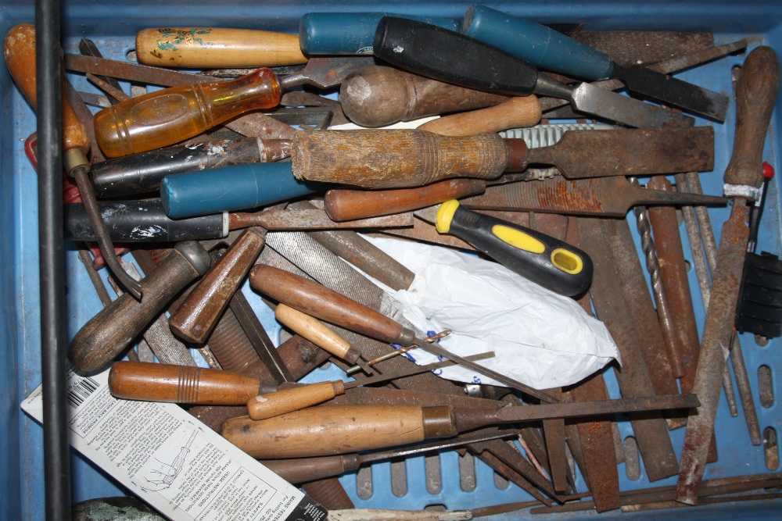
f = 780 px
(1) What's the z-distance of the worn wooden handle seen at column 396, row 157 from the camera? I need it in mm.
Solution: 535 mm
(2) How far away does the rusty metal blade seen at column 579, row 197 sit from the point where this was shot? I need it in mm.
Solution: 616 mm
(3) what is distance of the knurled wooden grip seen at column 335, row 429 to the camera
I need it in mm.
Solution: 563 mm
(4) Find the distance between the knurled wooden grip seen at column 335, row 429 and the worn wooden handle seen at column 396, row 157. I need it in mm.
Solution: 199 mm
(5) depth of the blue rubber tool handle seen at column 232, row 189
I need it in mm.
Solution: 547 mm
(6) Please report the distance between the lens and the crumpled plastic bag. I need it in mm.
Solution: 607 mm
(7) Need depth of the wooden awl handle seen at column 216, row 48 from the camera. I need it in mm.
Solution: 592 mm
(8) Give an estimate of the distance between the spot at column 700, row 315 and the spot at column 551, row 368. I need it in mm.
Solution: 154 mm
